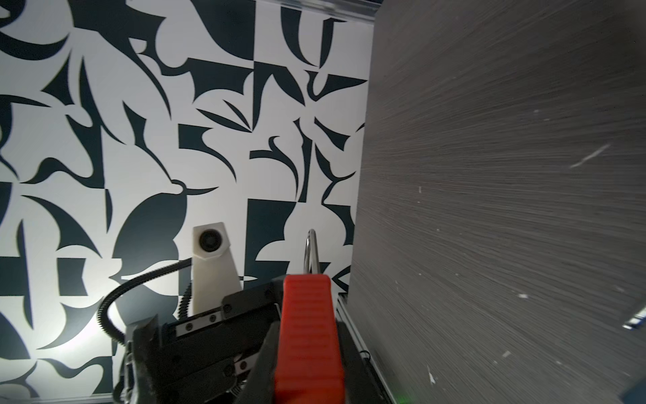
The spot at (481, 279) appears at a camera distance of 9.5 inches.
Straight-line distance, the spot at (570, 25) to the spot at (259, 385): 12.2 inches.
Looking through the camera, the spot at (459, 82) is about 11.2 inches away.
